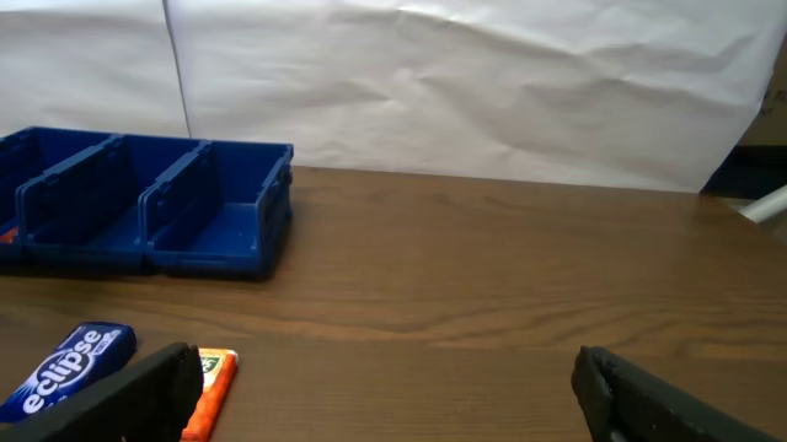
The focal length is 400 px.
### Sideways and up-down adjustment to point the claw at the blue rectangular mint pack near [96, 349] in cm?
Shift it 20.1 cm to the left and 12.7 cm down.

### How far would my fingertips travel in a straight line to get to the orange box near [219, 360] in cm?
My estimate: 22.4 cm.

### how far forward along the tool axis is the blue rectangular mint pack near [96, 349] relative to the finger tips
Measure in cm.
12.0 cm along the approach axis.

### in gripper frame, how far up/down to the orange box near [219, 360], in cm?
In the tool frame, the vertical correction needed to align with the orange box near [219, 360] is 14.1 cm down.

